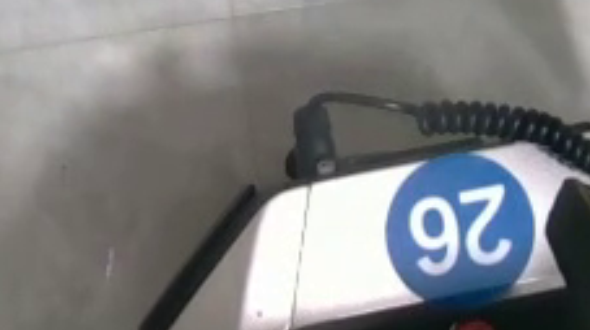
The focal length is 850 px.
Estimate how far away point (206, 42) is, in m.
0.74
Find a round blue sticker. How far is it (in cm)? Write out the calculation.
Location: (458, 214)
Endpoints: (460, 157), (460, 297)
Size in pixels = 297 - 157 = 140 px
Actual size ≈ 8.8 cm
Distance = focal length * actual size / size in pixels = 850 * 8.8 / 140 = 53.4 cm
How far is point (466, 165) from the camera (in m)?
0.52
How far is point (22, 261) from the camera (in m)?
0.74
